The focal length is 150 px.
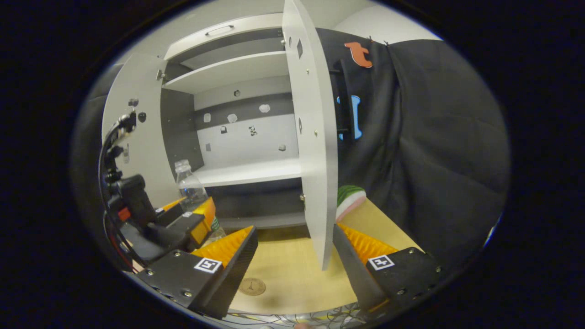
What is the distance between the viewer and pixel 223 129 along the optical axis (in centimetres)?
63.4

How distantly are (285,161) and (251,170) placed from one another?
5.77 inches

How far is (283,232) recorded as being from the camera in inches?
24.47

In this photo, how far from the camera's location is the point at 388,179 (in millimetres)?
887

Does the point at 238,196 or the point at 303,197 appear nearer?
the point at 303,197

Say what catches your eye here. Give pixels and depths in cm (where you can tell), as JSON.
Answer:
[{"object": "table", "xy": [292, 274], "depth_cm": 38.4}, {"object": "bottle", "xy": [189, 187]}, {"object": "black cloth wall", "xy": [425, 137]}]

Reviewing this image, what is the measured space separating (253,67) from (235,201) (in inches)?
27.33

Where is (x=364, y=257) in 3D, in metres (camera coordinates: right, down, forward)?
(0.052, 0.073, 0.077)

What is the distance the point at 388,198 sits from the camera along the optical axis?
94.6 cm

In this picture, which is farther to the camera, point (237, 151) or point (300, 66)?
point (237, 151)

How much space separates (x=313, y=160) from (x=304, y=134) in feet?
0.270

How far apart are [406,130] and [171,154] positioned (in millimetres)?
1264

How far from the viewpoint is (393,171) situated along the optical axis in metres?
0.861

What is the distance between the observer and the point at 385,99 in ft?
2.215

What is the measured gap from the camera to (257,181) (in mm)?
431

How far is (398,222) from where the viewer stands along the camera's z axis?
0.873 metres

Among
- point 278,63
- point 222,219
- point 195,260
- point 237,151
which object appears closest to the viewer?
point 195,260

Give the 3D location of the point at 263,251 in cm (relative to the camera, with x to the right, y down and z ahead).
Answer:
(-12.2, 39.6, 51.3)
